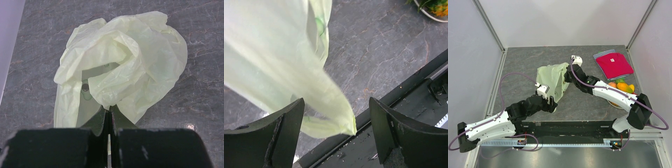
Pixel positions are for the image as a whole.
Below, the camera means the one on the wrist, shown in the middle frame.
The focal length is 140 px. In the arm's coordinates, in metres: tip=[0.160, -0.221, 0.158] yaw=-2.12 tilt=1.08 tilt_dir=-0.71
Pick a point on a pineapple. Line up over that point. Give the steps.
Pineapple: at (438, 7)
Where the gripper would land: (317, 105)
Gap right in the picture ~ 0.302 m
Gap up in the picture ~ 0.252 m
Picture right, in the arm's axes = (cos(yaw), sin(yaw)) = (cos(-2.12), sin(-2.12)) = (-0.522, -0.853)
Picture up, in the arm's axes = (-sin(yaw), cos(yaw)) = (0.853, -0.522)
Move = gap right * picture right + gap up * picture up = 0.302 * (-0.522, -0.853) + 0.252 * (0.853, -0.522) = (0.057, -0.389) m
Target = tip + move = (0.160, -0.221) + (0.057, -0.389) = (0.217, -0.610) m
Distance to move = sqrt(0.057**2 + (-0.389)**2) = 0.393 m
Lined up to begin with (within 0.02 m)? 0.393 >= 0.02, so no
